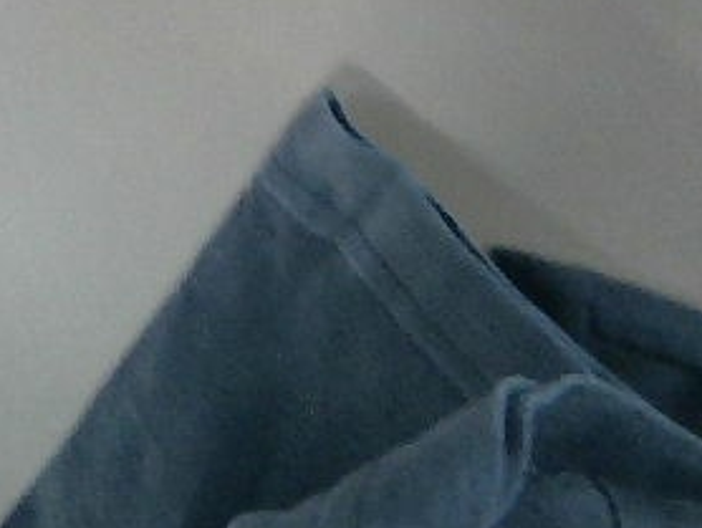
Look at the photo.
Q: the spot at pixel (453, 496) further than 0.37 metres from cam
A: No
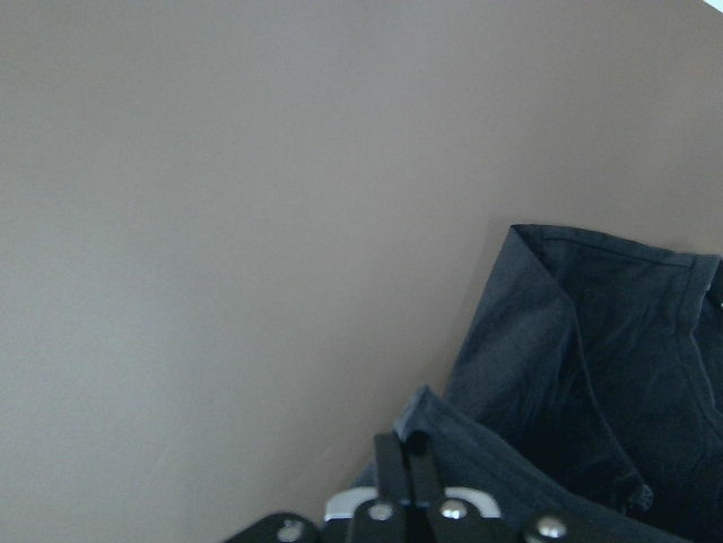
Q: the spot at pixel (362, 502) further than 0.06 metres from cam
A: Yes
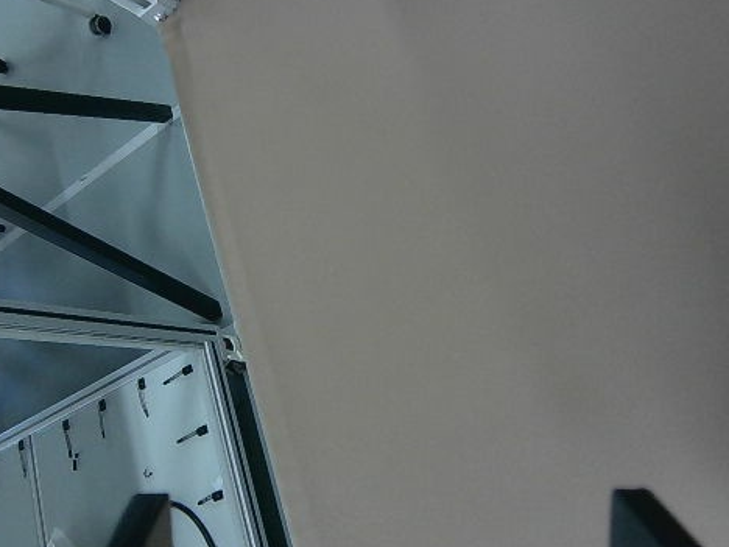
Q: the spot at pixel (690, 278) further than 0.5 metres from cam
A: No
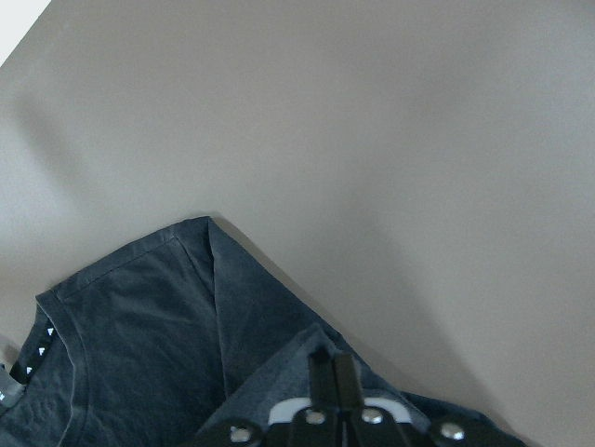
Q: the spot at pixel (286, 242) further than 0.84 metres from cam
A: No
